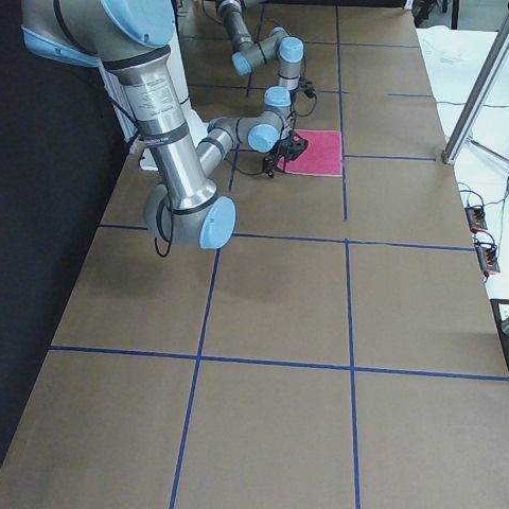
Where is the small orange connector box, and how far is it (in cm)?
(475, 214), 137.7 cm
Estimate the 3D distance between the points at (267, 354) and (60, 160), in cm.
83.8
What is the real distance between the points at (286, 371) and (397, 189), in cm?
75.3
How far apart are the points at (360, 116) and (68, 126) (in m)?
1.08
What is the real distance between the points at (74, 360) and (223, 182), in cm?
72.0
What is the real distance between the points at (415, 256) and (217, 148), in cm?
67.6
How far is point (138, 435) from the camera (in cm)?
91.3
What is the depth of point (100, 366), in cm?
100.7
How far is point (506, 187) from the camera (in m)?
1.51
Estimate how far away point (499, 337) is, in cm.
105.7
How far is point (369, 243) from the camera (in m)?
1.23
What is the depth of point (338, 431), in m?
0.92
